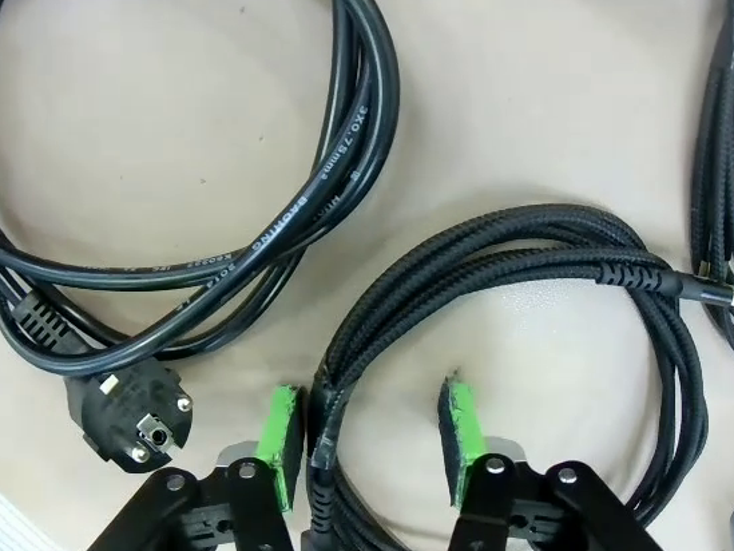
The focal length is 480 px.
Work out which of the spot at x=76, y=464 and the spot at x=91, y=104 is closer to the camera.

spot at x=91, y=104

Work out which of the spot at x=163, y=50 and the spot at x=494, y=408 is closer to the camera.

spot at x=163, y=50

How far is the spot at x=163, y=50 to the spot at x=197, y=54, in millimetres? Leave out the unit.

11

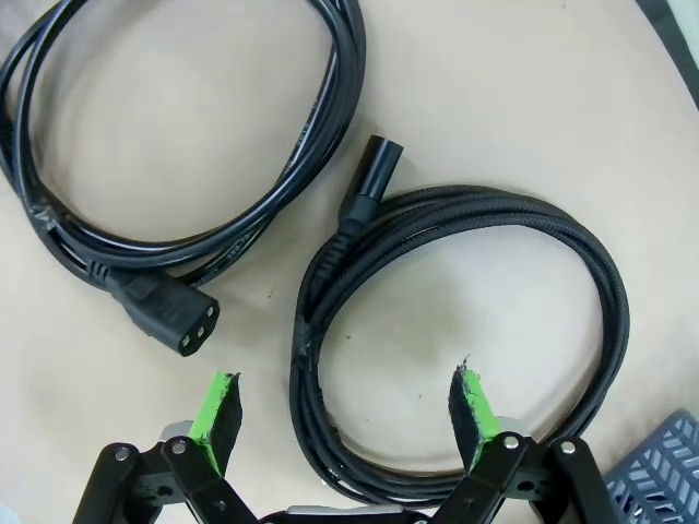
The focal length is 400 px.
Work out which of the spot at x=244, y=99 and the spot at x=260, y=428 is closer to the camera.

spot at x=244, y=99

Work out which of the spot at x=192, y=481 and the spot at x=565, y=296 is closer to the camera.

spot at x=192, y=481

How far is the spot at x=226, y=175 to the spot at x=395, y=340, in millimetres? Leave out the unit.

98

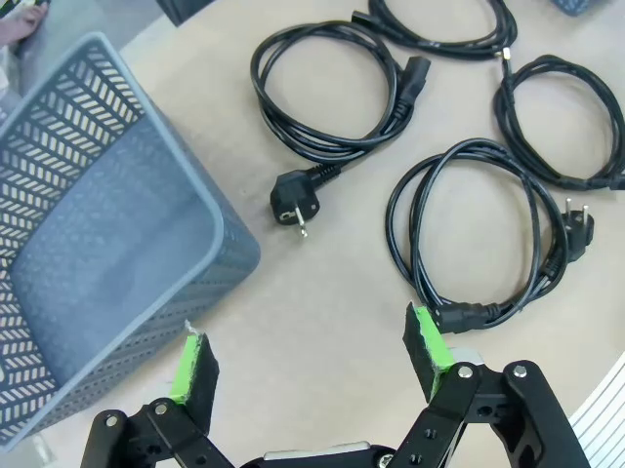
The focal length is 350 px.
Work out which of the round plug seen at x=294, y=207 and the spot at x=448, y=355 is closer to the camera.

spot at x=448, y=355

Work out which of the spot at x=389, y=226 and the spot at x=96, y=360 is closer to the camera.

spot at x=96, y=360

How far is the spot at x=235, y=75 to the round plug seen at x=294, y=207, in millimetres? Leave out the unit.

165

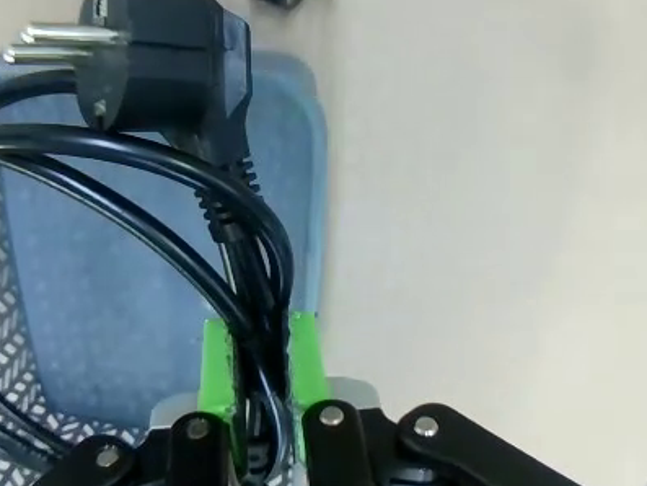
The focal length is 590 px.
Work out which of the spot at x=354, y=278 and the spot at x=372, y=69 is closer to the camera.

spot at x=372, y=69

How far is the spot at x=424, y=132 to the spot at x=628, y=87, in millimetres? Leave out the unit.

128

